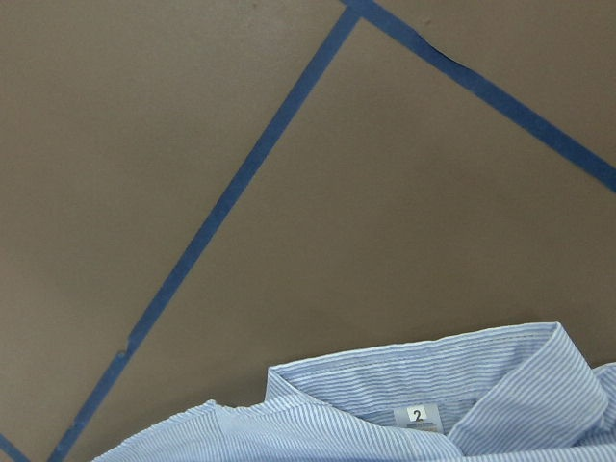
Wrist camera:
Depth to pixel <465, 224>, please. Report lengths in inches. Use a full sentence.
The photo places pixel <465, 224> at a depth of 9.7 inches.

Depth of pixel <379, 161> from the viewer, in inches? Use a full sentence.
In this image, the depth of pixel <379, 161> is roughly 10.0 inches.

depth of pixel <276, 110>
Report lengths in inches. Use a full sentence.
Looking through the camera, pixel <276, 110> is about 10.4 inches away.

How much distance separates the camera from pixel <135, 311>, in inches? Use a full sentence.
Seen from the camera, pixel <135, 311> lies at a depth of 11.5 inches.

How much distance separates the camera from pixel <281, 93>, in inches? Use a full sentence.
The scene depth at pixel <281, 93> is 10.3 inches.

